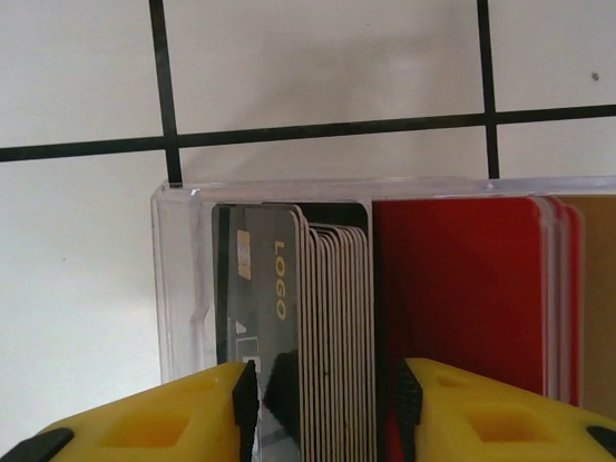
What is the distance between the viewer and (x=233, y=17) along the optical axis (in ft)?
0.419

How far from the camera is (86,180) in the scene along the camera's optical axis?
0.127m

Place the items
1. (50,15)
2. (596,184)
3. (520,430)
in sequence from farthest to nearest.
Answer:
(596,184)
(50,15)
(520,430)

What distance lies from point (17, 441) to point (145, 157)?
0.091 m

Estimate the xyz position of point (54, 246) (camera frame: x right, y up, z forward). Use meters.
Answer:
(-0.073, -0.004, 0.128)

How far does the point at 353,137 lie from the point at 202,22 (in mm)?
56

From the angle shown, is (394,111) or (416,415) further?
(394,111)

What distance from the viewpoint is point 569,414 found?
0.215 ft

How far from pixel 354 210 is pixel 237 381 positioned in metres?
0.038

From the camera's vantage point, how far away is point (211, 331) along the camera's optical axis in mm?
135

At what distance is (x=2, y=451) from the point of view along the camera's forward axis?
0.429ft

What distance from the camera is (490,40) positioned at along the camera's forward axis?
13.7 centimetres

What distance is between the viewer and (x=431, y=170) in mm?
139

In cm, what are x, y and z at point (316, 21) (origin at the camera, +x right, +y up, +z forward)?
(0.3, 6.3, 13.1)

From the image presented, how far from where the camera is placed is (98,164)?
0.417ft

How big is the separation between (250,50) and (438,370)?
10.1cm

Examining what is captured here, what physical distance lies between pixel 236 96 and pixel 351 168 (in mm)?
41

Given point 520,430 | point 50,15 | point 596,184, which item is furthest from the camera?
point 596,184

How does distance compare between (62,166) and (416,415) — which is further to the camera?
(62,166)

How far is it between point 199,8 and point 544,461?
0.133 meters

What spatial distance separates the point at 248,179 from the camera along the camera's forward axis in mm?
132

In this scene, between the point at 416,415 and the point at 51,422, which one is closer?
the point at 416,415

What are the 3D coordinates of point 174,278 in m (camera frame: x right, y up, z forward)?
(-0.040, -0.014, 0.132)
